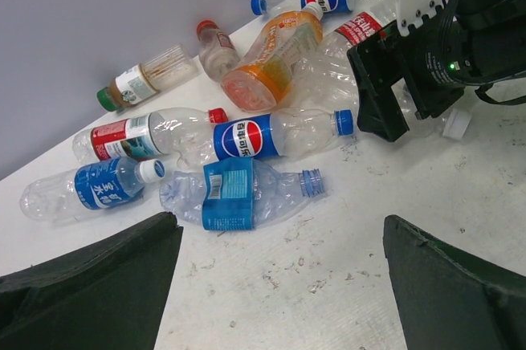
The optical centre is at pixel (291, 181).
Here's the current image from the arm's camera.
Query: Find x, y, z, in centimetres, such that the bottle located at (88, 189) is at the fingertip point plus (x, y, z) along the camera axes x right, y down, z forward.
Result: (-26.9, -0.6, 31.8)
